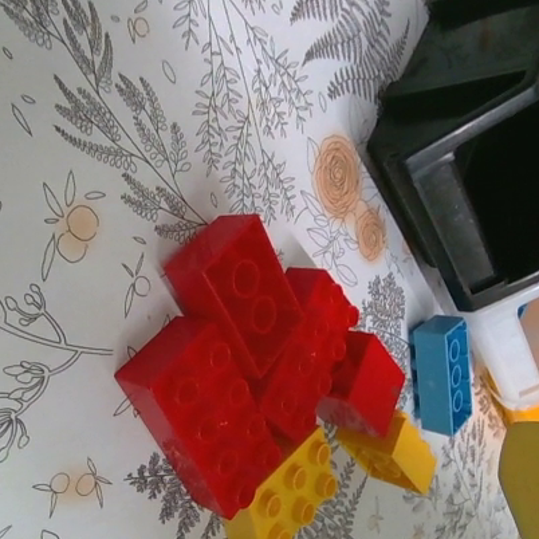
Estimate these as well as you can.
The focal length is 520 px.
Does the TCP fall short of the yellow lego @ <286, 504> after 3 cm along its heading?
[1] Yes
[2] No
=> 1
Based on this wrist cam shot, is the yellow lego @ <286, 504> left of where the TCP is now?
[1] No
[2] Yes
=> 1
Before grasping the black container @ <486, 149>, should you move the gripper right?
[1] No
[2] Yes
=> 2
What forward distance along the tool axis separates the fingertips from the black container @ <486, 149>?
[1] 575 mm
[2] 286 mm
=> 2
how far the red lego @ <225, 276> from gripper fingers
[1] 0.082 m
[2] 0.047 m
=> 1
